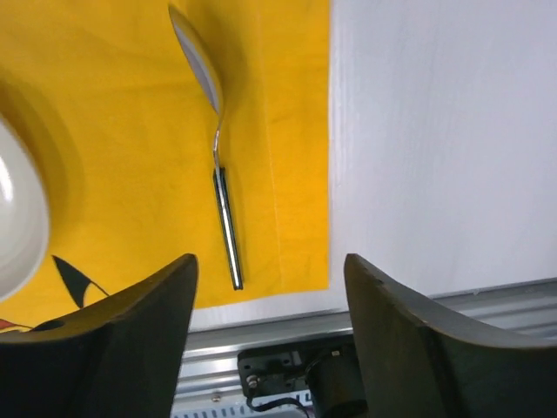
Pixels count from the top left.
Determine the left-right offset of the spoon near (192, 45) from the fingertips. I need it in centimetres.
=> About 4.1 cm left.
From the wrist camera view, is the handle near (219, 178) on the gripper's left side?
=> Yes
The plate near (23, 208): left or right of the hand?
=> I'd say left.
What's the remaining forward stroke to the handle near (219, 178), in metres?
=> 0.092 m in the pointing direction.
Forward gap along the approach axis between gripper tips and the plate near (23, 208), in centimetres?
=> 7.1 cm along the approach axis.
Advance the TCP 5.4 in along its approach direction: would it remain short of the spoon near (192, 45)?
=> No
